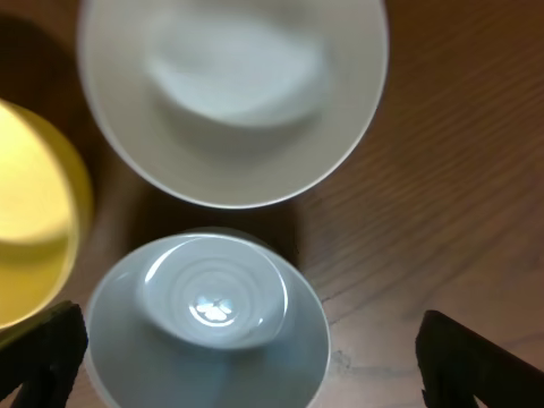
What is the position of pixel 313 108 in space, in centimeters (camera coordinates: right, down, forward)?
(2.1, -4.9, 19.1)

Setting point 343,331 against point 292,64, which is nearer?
point 292,64

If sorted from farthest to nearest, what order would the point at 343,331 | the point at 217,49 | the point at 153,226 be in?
the point at 343,331
the point at 153,226
the point at 217,49

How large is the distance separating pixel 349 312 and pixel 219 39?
0.169m

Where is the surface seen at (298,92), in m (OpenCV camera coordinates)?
(0.013, -0.057, 0.189)

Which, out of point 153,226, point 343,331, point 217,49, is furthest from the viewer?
point 343,331

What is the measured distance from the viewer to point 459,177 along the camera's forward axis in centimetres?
20.5

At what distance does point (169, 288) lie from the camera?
0.214 meters

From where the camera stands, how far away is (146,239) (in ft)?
0.676

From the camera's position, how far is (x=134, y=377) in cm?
19.3

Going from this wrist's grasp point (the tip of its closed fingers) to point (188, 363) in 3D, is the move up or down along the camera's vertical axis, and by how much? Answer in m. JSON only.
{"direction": "down", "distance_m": 0.062}

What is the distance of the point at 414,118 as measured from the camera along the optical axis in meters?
0.196

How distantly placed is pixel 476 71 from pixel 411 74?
0.032 meters

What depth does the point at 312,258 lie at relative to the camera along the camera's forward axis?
21.4 cm

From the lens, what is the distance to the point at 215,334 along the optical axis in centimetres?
22.4

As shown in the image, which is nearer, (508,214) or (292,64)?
(292,64)

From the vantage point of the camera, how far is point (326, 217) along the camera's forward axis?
20.8 cm

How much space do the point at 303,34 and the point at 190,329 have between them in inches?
6.98

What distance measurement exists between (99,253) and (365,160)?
6.25 inches

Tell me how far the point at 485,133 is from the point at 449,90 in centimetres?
3.1

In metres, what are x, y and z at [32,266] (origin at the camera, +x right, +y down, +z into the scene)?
(-0.138, 0.036, 0.201)

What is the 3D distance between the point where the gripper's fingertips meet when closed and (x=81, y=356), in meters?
0.045

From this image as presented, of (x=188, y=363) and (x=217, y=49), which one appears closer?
(x=217, y=49)

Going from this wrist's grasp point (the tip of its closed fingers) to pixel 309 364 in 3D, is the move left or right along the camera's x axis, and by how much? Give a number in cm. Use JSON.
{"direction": "right", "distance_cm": 2.7}

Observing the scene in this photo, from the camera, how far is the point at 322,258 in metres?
0.214

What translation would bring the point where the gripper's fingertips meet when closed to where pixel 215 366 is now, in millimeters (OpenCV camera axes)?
(-28, 65, 128)

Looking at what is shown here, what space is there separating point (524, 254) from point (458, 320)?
0.053m
